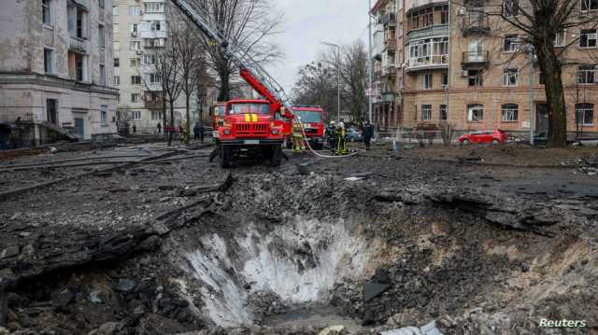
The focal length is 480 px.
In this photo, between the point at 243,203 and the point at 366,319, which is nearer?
the point at 366,319

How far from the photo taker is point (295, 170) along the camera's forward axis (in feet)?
48.6

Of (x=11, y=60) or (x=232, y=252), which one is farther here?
(x=11, y=60)

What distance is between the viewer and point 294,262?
8.30 m

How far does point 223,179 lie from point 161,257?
255 inches

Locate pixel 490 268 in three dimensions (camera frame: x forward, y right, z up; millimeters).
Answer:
(6320, 2537, -1340)

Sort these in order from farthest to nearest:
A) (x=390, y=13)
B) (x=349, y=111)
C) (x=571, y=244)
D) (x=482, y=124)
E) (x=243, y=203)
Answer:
(x=349, y=111) > (x=390, y=13) > (x=482, y=124) > (x=243, y=203) > (x=571, y=244)

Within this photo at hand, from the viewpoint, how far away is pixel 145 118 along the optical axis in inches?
2734

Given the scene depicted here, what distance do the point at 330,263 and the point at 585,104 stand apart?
40.3 metres

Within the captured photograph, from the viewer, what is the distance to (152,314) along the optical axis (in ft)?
17.2

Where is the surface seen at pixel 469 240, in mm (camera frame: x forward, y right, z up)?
(7113, 2548, -1089)

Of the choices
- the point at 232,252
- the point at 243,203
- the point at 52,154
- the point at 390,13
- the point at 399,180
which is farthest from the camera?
the point at 390,13

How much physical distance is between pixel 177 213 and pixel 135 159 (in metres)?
11.2

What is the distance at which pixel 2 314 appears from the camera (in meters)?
4.38

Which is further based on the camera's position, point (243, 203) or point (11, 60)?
point (11, 60)

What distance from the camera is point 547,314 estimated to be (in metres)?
4.21

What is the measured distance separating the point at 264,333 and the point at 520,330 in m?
2.19

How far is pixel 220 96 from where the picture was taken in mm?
38094

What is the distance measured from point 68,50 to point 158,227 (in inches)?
1223

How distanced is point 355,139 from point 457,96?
12.3m

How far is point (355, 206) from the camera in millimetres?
9117

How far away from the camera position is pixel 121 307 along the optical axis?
5.24 m

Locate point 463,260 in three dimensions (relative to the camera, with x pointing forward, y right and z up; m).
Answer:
(6.76, 2.34, -1.33)
